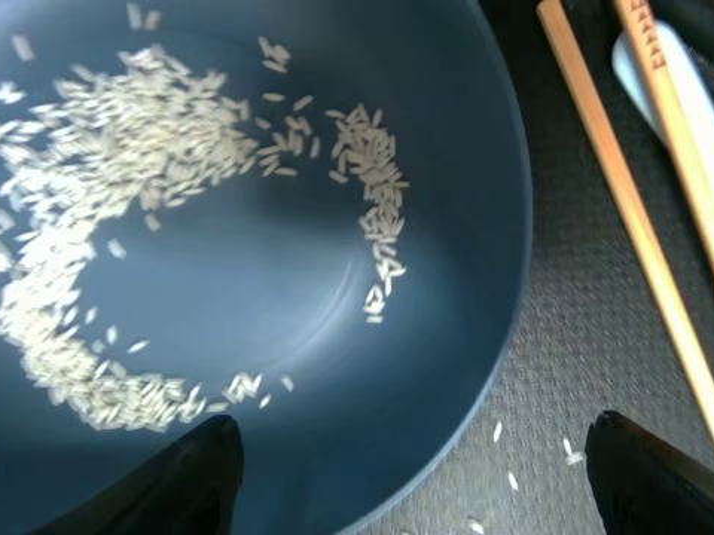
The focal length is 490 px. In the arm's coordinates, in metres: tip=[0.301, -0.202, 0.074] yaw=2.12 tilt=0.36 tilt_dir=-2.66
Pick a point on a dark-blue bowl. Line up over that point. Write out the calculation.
Dark-blue bowl: pixel (241, 284)
Spot straight below the gripper: (406, 350)
Error right in the image ≈ -0.057 m
Error up in the image ≈ 0.021 m
Image right, in the arm's axes = (cos(yaw), sin(yaw)) = (cos(2.12), sin(2.12)) = (-0.522, 0.853)
Image up, in the arm's axes = (-sin(yaw), cos(yaw)) = (-0.853, -0.522)
Move = error right · image right + error up · image up = -0.057 · (-0.522, 0.853) + 0.021 · (-0.853, -0.522) = (0.012, -0.060) m
New position = tip + move = (0.301, -0.202) + (0.012, -0.060) = (0.313, -0.262) m
Distance to move = √(0.012² + (-0.060)²) = 0.061 m
Lined up to begin with (within 0.02 m)? 0.061 ≥ 0.02, so no
